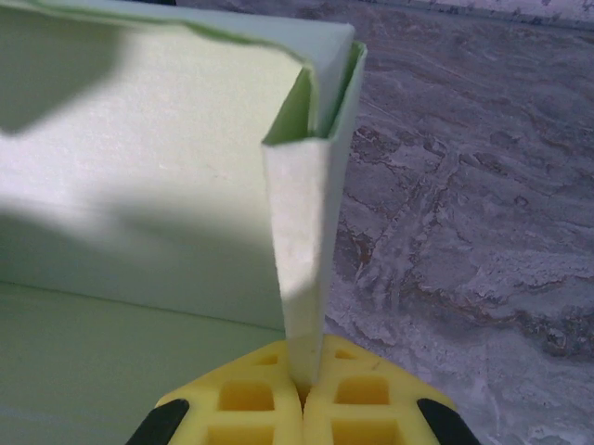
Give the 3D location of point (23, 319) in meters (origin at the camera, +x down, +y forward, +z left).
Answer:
(0.037, 0.138, 0.105)

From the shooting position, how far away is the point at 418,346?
1.042 feet

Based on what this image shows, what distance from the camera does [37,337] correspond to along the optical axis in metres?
0.132

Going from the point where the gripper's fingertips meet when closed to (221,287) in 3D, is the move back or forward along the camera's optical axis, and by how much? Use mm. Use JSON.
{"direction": "forward", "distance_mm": 34}

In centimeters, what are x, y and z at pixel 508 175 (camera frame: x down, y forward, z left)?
(-5.1, 38.8, -22.6)

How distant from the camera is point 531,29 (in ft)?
1.571

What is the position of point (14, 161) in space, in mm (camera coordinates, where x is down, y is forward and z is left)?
(-19, 113, 90)

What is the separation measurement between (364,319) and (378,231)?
0.088m

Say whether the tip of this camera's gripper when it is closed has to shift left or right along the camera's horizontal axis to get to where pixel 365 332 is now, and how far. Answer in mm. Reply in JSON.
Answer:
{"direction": "right", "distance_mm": 58}

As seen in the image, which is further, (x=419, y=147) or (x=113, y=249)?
(x=419, y=147)

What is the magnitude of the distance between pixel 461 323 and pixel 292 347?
310 millimetres

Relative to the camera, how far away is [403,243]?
13.98 inches

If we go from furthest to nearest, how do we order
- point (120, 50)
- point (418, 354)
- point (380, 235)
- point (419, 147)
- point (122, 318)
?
point (419, 147) > point (380, 235) > point (418, 354) > point (122, 318) > point (120, 50)

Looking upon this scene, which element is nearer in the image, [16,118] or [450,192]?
[16,118]

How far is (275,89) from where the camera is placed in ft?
0.286

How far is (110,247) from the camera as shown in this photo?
0.129 m

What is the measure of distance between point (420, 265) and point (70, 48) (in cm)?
32.2

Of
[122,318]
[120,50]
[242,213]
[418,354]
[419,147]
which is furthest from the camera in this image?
[419,147]

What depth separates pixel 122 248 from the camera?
12.8 centimetres

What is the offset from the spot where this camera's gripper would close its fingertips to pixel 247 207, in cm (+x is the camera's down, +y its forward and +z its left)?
(-4.0, 1.6, 1.6)

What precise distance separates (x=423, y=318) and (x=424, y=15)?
0.405 meters

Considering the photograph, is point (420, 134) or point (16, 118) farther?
point (420, 134)

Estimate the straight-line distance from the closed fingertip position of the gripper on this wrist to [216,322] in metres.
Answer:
0.052

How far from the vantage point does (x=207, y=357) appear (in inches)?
4.97

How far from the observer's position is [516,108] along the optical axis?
42.5cm

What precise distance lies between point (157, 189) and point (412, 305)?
279 millimetres

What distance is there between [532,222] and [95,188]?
1.295ft
